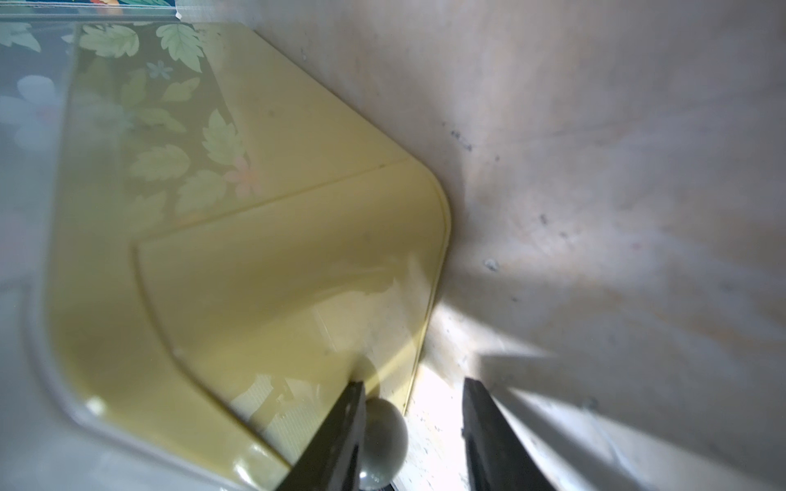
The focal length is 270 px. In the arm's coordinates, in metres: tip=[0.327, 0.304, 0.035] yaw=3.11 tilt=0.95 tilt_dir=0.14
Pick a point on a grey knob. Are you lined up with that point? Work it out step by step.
Grey knob: at (385, 434)
Going straight down, the gripper lands at: (456, 358)
Error right in the picture: about 0.000 m
Error up in the picture: about -0.014 m
Picture right, in the arm's axes = (cos(yaw), sin(yaw)) = (cos(3.11), sin(3.11)) = (-1.000, 0.032)
Picture up, in the arm's axes = (-sin(yaw), cos(yaw)) = (-0.032, -1.000)
Move = error right * picture right + error up * picture up = 0.000 * (-1.000, 0.032) + (-0.014) * (-0.032, -1.000) = (0.000, 0.014) m
Goal = tip + move = (0.327, 0.304) + (0.000, 0.014) = (0.327, 0.318) m
Distance to move = sqrt(0.000^2 + 0.014^2) = 0.014 m
Lined up (within 0.02 m)? 0.014 < 0.02, so yes
